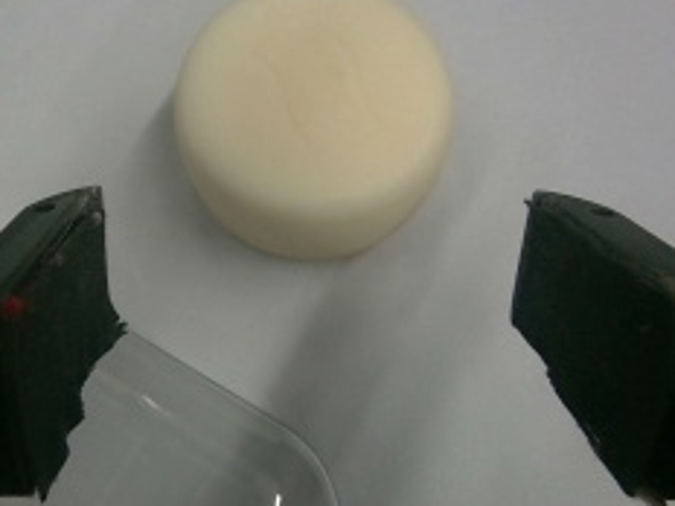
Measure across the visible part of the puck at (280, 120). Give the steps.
Physical size ≈ 6.2 cm
Opposite edges: (173, 120), (452, 120)
Apparent size = 452 − 173 = 279 px
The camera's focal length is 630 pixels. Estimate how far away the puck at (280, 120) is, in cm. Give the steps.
Distance from the camera = focal length × physical size ÷ apparent size = 630 × 6.2 ÷ 279 = 14.0 cm
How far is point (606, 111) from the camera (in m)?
0.174
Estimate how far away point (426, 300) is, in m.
0.160
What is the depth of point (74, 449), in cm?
15.3
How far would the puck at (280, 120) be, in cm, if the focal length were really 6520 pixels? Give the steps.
Distance from the camera = focal length × physical size ÷ apparent size = 6520 × 6.2 ÷ 279 = 144.9 cm
